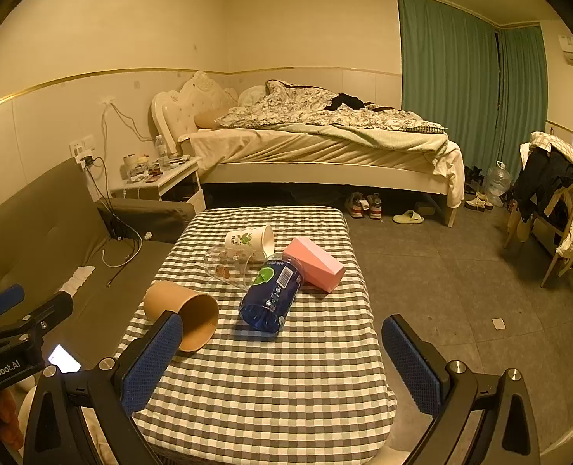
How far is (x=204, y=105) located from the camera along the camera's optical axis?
1.833 m

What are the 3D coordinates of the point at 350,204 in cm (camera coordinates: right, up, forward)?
(44.7, 19.8, 161.6)

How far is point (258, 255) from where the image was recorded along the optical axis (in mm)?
422

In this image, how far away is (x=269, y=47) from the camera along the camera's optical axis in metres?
2.210

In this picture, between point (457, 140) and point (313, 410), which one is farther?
point (457, 140)

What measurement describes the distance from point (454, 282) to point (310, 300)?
1093 millimetres

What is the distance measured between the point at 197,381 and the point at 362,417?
212 mm

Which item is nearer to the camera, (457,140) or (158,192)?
(158,192)

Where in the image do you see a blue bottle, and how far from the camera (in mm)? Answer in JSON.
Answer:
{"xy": [272, 295], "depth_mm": 305}

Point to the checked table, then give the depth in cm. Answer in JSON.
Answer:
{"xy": [268, 403], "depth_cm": 23.1}

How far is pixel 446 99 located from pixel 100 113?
3499 mm

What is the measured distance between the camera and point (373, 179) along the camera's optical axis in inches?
55.40

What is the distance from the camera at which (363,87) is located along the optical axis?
233.9 cm

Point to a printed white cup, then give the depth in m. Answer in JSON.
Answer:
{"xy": [251, 240], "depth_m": 0.423}

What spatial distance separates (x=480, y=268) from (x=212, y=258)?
1.474 m

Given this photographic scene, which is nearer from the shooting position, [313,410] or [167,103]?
[313,410]

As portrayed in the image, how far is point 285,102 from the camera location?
68.87 inches

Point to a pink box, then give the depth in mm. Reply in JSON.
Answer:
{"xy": [314, 268], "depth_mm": 369}

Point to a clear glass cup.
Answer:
[229,269]

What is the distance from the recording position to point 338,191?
5.707ft

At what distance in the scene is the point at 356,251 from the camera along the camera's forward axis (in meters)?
1.295

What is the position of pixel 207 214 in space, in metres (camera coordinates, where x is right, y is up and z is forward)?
(-0.215, 0.049, 0.625)
